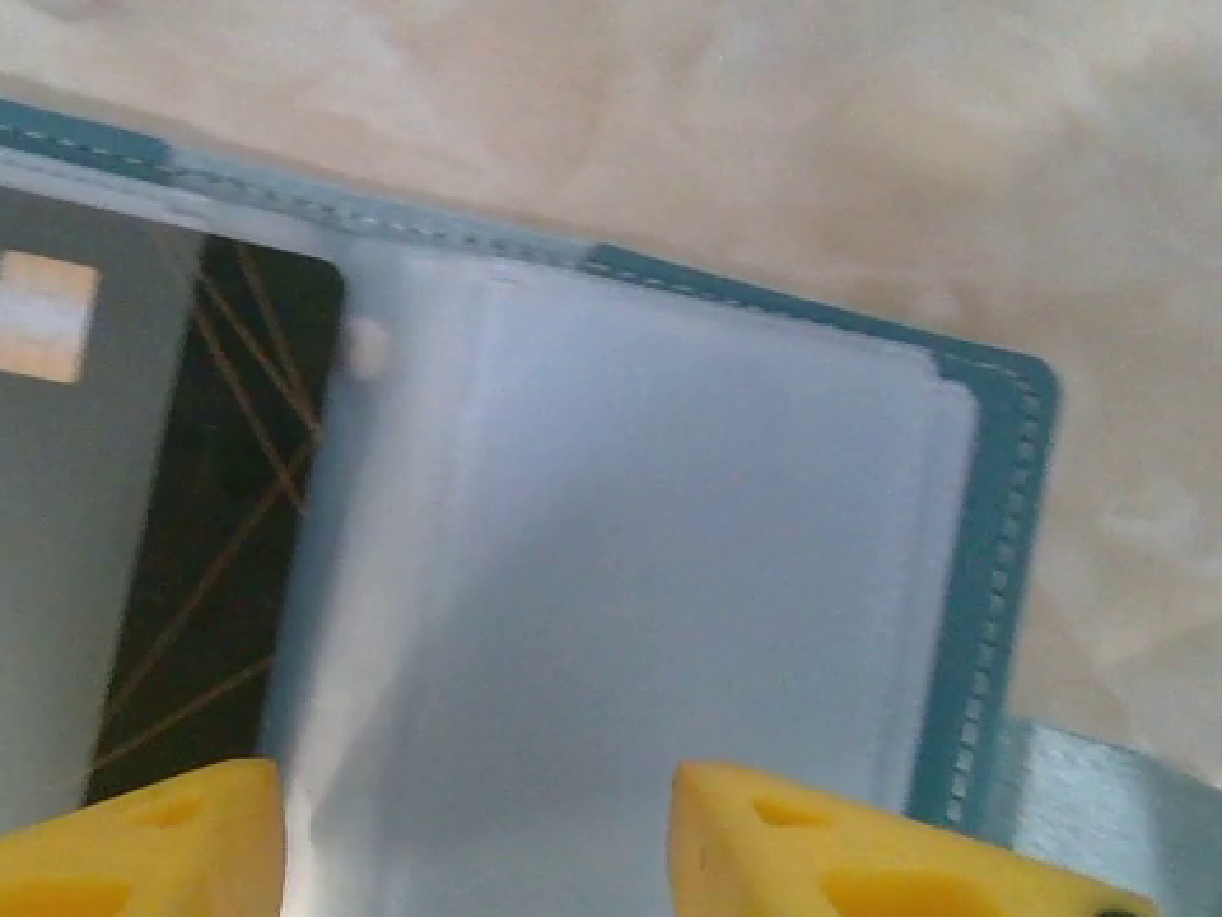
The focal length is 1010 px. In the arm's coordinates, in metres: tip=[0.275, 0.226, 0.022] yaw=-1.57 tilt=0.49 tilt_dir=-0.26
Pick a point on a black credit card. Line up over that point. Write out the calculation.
Black credit card: pixel (1, 434)
Going straight down, the gripper lands at: (471, 791)
Gap right in the picture ~ -0.044 m
Gap up in the picture ~ 0.036 m
Picture right, in the arm's axes = (cos(yaw), sin(yaw)) = (cos(-1.57), sin(-1.57)) = (0.001, -1.000)
Picture up, in the arm's axes = (-sin(yaw), cos(yaw)) = (1.000, 0.001)
Move = gap right * picture right + gap up * picture up = -0.044 * (0.001, -1.000) + 0.036 * (1.000, 0.001) = (0.036, 0.044) m
Target = tip + move = (0.275, 0.226) + (0.036, 0.044) = (0.311, 0.270) m
Length of the move = sqrt(0.036**2 + 0.044**2) = 0.057 m
Lined up already (within 0.02 m)? 0.057 >= 0.02, so no
